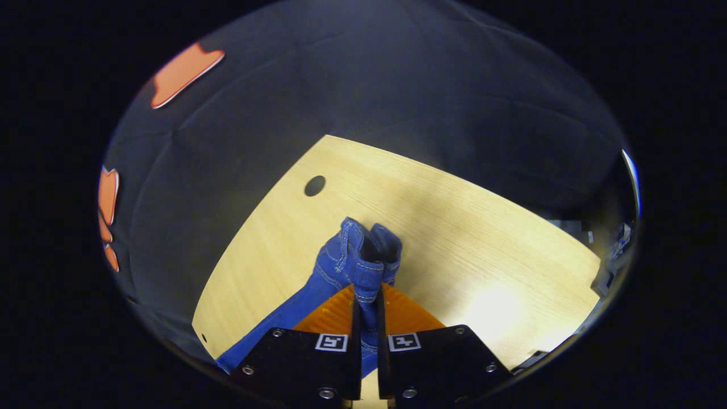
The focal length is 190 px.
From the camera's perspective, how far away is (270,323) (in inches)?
8.79

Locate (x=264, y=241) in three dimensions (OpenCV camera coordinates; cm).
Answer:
(-21.9, 8.1, 35.0)

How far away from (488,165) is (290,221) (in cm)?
77.6

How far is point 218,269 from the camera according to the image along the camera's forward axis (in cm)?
38.4

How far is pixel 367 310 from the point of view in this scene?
0.326ft

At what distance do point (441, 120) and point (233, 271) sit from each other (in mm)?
808

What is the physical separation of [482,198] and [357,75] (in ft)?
1.497

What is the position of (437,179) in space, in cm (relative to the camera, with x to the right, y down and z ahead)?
(11.5, -5.3, 27.0)

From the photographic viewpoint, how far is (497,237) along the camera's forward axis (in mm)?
185

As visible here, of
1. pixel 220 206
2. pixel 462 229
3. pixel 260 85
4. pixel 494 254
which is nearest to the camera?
pixel 494 254

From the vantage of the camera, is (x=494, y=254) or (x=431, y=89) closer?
(x=494, y=254)

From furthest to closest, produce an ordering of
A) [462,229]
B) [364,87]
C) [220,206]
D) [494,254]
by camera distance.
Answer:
[364,87], [220,206], [462,229], [494,254]

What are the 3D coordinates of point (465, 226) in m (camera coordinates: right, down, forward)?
(0.132, 0.027, 0.212)

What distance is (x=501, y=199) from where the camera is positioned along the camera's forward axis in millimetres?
208

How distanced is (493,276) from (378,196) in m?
0.219

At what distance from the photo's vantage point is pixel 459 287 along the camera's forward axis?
174 millimetres

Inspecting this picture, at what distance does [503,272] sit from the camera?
15.9 cm

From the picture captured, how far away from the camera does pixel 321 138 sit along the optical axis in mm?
491

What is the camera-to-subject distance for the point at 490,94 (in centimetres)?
37.7

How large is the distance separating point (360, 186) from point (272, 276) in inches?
9.99

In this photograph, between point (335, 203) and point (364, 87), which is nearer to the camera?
point (335, 203)

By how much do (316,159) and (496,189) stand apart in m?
0.788

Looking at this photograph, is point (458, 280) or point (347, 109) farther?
point (347, 109)
